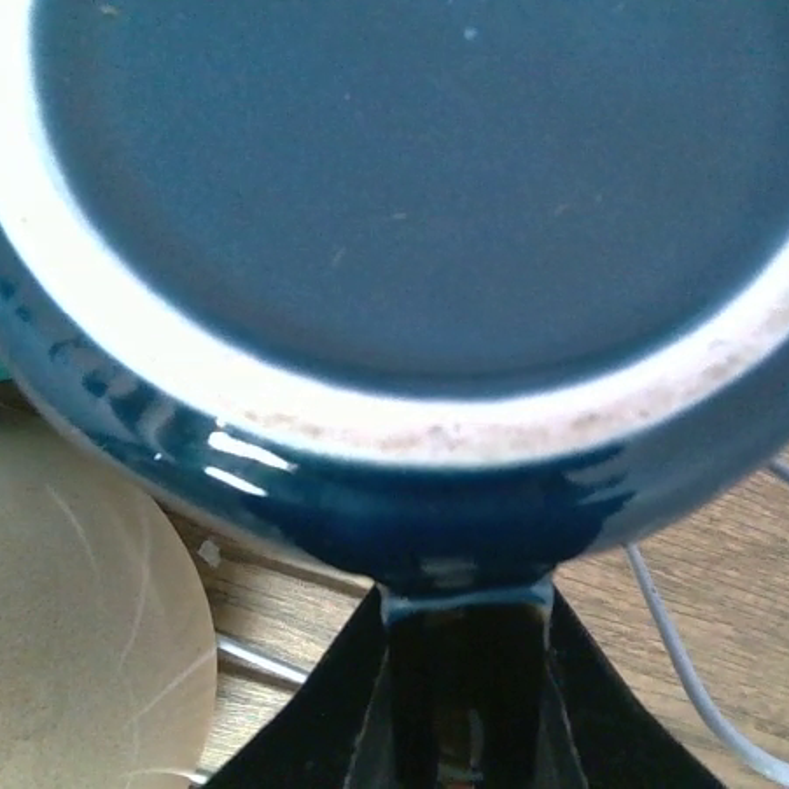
fingertips to the small dark blue mug under 31 mm? Reply YES or NO.
NO.
